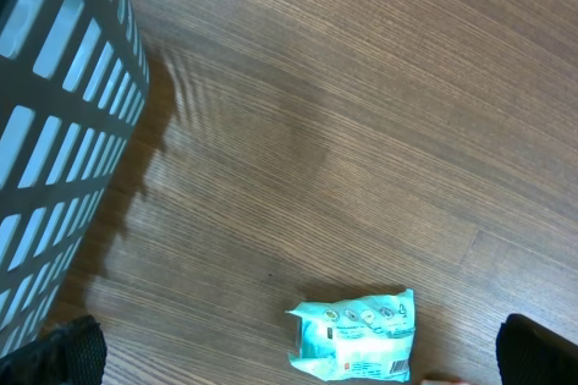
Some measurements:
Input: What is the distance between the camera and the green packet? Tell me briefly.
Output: 32 centimetres.
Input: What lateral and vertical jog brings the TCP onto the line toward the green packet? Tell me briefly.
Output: I'd say 4 centimetres right and 17 centimetres down.
